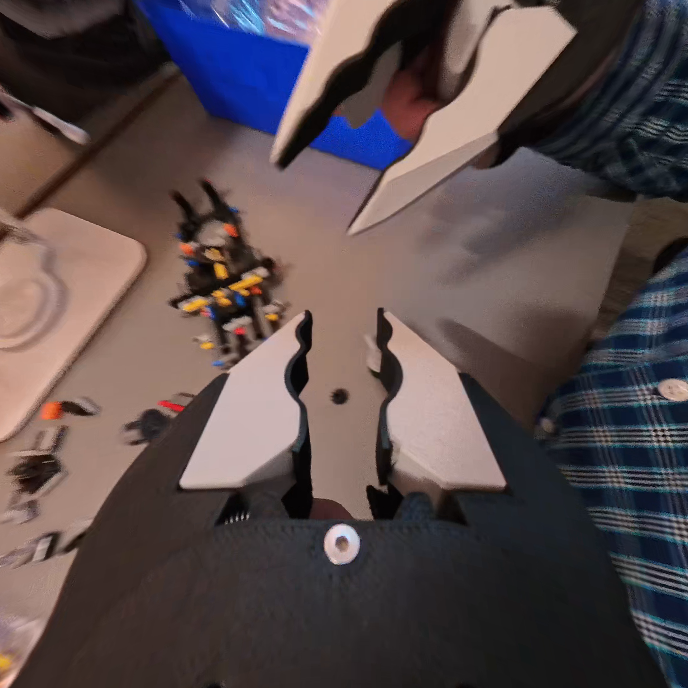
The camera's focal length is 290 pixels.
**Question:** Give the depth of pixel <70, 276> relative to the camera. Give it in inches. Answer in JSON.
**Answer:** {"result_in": 11.8}

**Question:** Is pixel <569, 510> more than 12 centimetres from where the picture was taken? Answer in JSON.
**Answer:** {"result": false}

